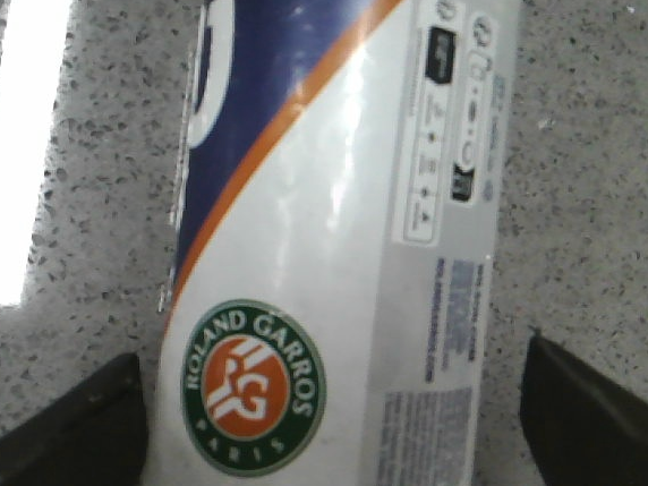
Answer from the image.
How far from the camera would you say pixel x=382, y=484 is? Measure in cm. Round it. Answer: 9 centimeters.
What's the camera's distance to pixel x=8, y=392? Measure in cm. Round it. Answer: 15 centimeters.
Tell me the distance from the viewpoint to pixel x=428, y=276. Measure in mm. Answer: 89 millimeters.
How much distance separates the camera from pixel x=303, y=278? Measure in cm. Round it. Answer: 8 centimeters.
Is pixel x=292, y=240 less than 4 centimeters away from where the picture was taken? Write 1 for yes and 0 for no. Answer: 0
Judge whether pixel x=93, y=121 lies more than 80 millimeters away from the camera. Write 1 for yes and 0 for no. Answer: 1
